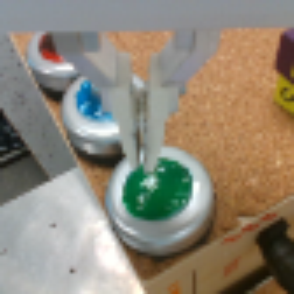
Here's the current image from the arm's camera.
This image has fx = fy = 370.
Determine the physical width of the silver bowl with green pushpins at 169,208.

approximately 6.3 centimetres

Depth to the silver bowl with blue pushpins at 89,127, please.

approximately 25.2 centimetres

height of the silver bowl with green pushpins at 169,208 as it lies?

approximately 4.3 centimetres

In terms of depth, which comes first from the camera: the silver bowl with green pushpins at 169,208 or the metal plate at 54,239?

the silver bowl with green pushpins

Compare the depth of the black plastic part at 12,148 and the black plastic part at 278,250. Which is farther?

the black plastic part at 12,148

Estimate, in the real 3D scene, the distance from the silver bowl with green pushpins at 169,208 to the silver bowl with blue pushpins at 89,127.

approximately 8.2 centimetres

